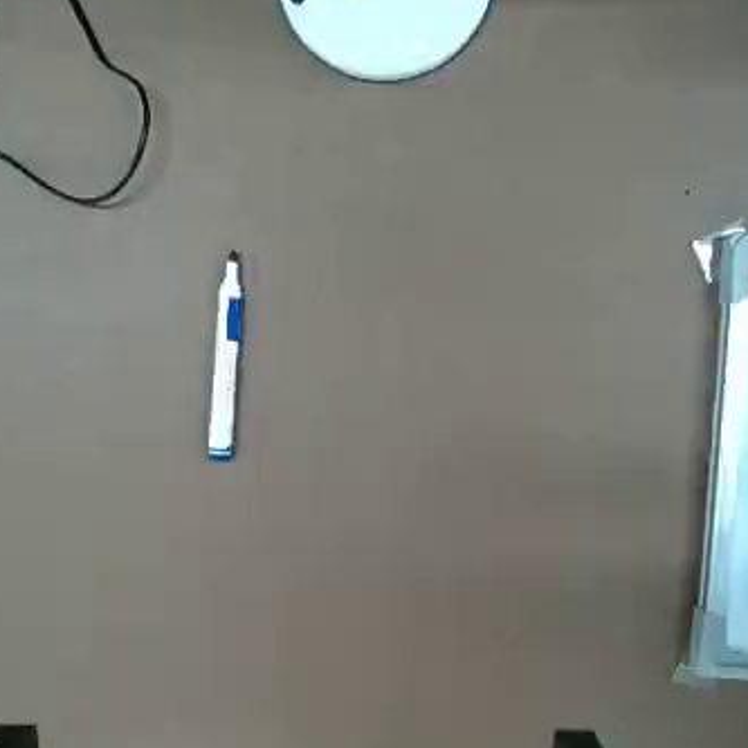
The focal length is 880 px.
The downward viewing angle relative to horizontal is 89°.
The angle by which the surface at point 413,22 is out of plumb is 86°.
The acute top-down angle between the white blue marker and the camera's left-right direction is 85°.
